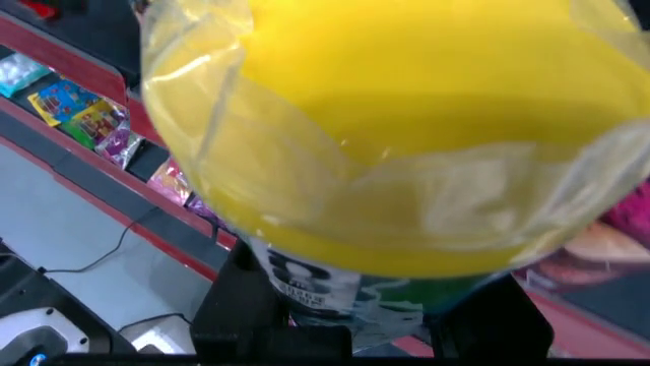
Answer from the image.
Out of the spot at pixel (104,204) and the spot at pixel (43,327), closest to the camera is the spot at pixel (43,327).
The range from the camera to the spot at pixel (24,211) is 48.1 in.
The spot at pixel (59,221) has a depth from the camera of 47.5 in.
The camera's distance to the spot at pixel (610,286) comes out to 10.6 in.
The spot at pixel (91,297) lies at roughly 43.3 in from the camera.
The spot at pixel (104,204) lies at a distance from the spot at pixel (24,211) of about 13.2 in.
Along the camera's viewing axis, the spot at pixel (93,185) is 46.8 in out.
The Euclidean distance from the spot at pixel (91,297) to the spot at pixel (43,327) measures 33.8 in.
